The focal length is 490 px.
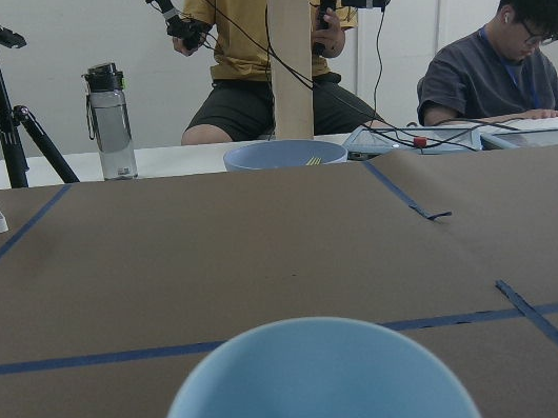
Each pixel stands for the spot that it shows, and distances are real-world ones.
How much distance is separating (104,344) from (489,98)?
5.077 ft

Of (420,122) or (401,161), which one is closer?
(401,161)

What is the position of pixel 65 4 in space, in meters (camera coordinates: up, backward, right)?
(0.912, -2.225, -0.952)

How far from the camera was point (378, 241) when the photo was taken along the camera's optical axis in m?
0.432

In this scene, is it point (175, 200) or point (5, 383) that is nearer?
point (5, 383)

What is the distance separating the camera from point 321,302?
13.44 inches

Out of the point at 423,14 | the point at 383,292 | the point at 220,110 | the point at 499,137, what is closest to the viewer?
the point at 383,292

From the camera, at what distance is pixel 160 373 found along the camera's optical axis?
27.8 centimetres

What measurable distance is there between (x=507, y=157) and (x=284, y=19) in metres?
0.707

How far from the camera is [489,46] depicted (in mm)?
1630

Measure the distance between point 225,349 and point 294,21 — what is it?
1.132 m

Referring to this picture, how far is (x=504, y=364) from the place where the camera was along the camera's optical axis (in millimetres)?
268

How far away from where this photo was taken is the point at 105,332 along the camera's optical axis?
0.321 metres

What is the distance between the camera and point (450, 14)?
2.491 meters

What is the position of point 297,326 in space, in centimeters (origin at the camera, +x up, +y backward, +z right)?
(-4.4, -18.0, 0.7)

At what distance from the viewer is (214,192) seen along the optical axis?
592mm

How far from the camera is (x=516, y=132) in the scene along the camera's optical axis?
3.758 feet

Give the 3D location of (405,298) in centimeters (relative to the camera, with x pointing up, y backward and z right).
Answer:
(-6.3, -34.0, 8.9)

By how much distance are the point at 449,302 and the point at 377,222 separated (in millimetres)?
152

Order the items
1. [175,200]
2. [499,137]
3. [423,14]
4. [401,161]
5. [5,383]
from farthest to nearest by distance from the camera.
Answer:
[423,14], [499,137], [401,161], [175,200], [5,383]

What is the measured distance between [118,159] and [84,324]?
71.6cm

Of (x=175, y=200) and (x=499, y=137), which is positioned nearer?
(x=175, y=200)

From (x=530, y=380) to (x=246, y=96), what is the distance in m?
1.405
